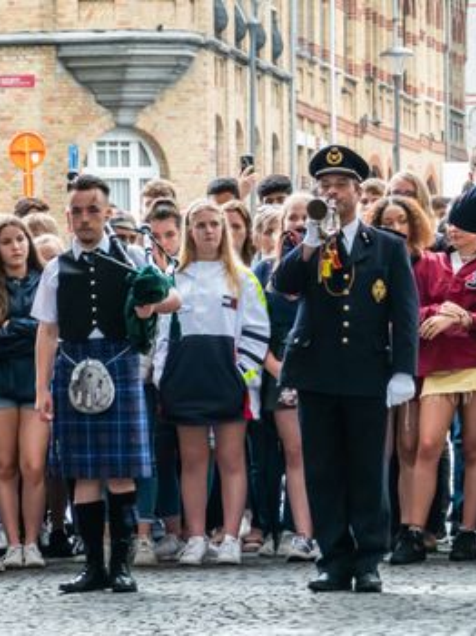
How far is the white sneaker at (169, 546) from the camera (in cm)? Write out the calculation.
Edges: (153, 546), (181, 546)
Actual span across the line of sight ≈ 15.9 cm
Apparent span = 181 - 153 = 28 px
Focal length ≈ 3060 px
Depth = focal length · actual span / apparent span = 3060 · 15.9 / 28 = 1737.6 cm
